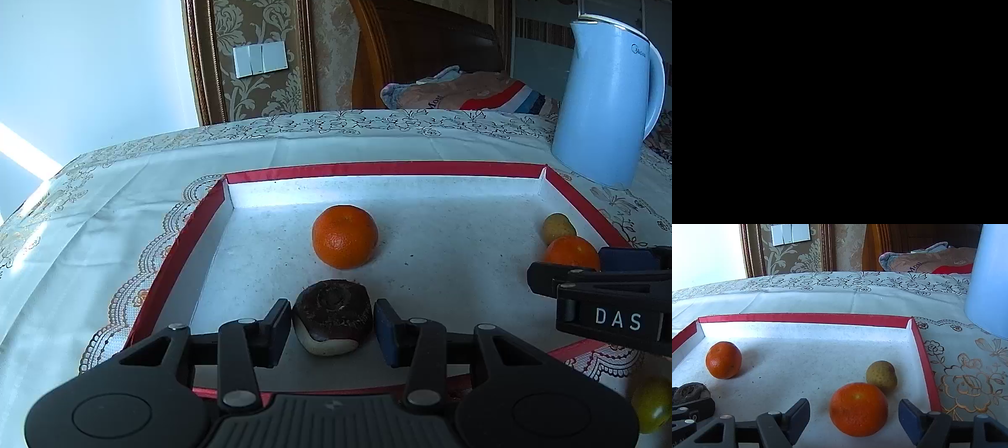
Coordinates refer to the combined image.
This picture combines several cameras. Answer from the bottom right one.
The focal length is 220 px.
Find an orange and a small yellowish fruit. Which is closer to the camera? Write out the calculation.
Orange: pixel (858, 409), depth ≈ 14.9 cm
Small yellowish fruit: pixel (881, 375), depth ≈ 18.6 cm
Depths: 14.9 < 18.6
Closer: orange
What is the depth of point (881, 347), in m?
0.255
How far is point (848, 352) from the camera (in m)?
0.249
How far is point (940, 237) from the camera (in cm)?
135.2
